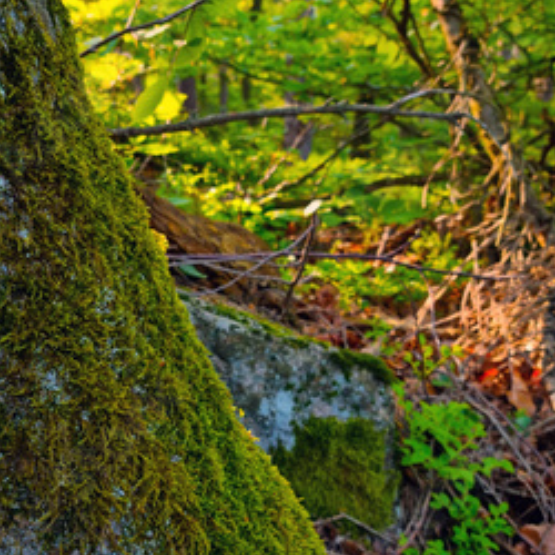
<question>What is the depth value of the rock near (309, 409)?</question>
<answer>~112.1 cm</answer>
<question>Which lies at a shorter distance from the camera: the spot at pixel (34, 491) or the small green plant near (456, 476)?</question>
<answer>The spot at pixel (34, 491)</answer>
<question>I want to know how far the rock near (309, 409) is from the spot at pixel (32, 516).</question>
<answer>~64.5 cm</answer>
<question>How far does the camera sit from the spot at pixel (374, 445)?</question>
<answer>~113.9 cm</answer>
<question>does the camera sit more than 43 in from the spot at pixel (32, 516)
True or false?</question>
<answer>False</answer>
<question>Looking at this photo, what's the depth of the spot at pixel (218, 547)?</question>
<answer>~58.6 cm</answer>
